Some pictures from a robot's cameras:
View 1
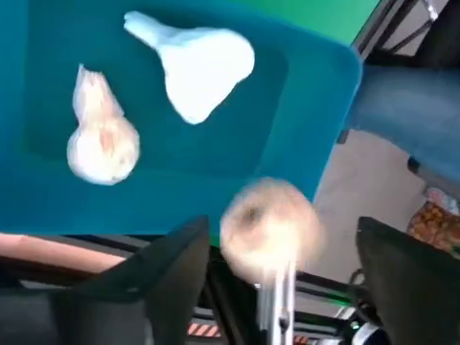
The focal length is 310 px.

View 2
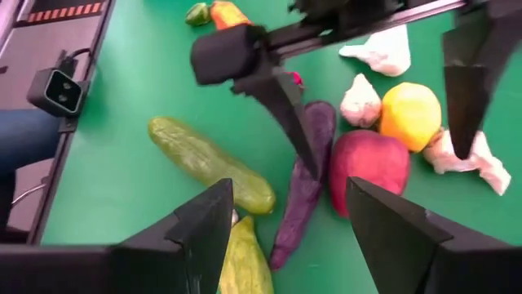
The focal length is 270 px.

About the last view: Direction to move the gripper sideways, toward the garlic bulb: right.
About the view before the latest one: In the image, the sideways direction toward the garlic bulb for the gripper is left.
